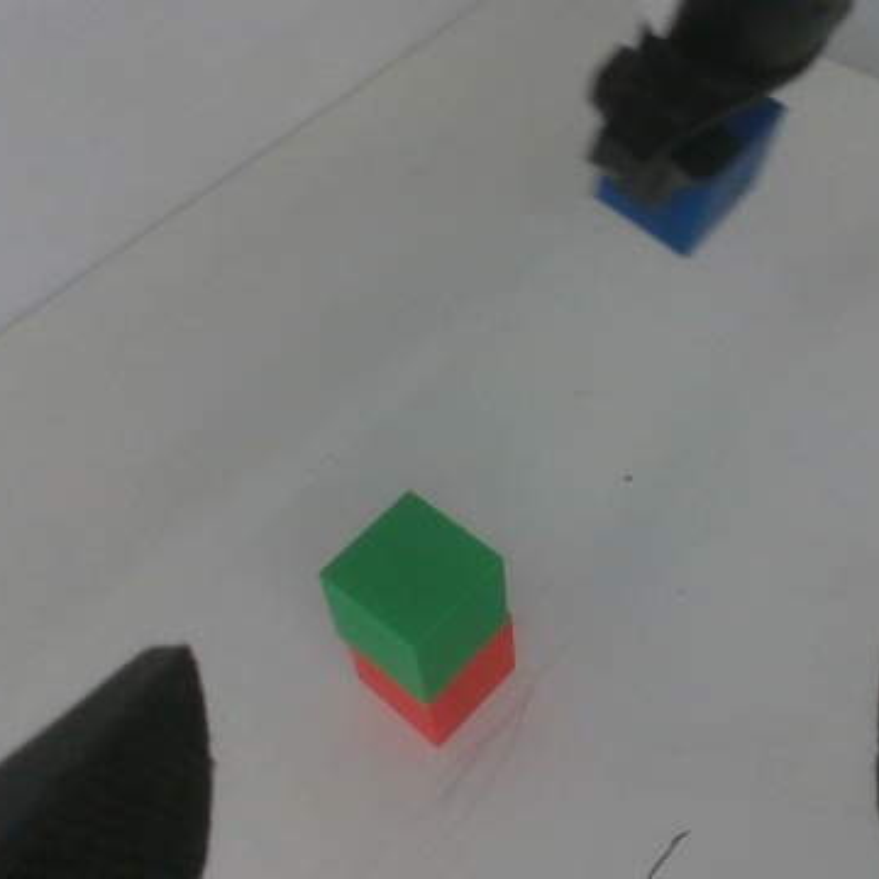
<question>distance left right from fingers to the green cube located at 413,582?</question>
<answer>Left 0.042 m</answer>
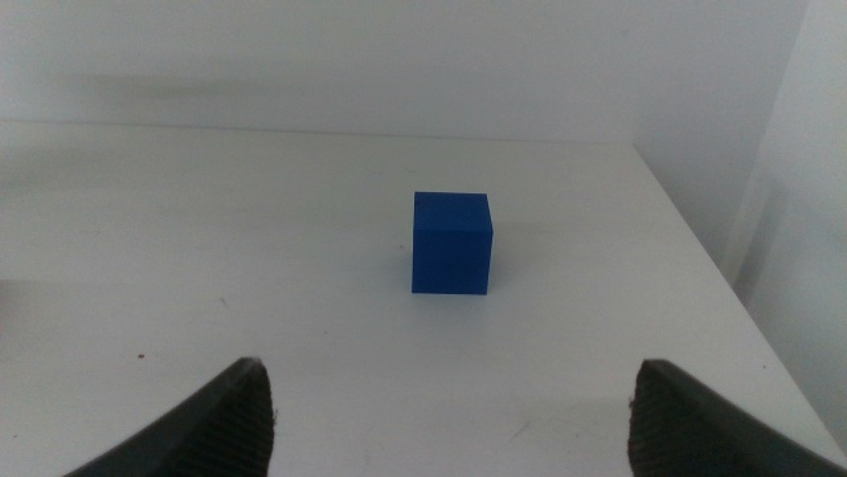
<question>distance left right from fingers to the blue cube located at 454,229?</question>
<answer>Right 0.013 m</answer>
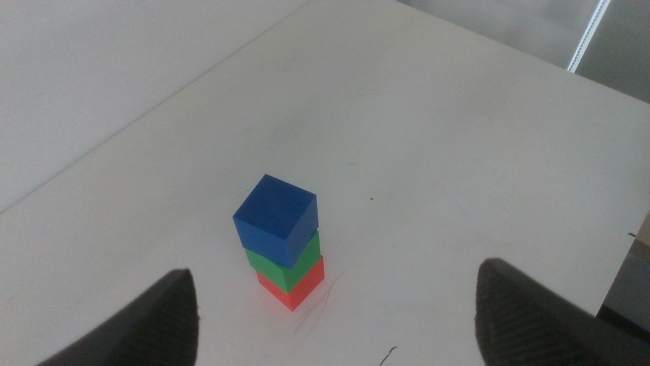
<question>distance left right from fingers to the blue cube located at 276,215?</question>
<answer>Left 0.044 m</answer>
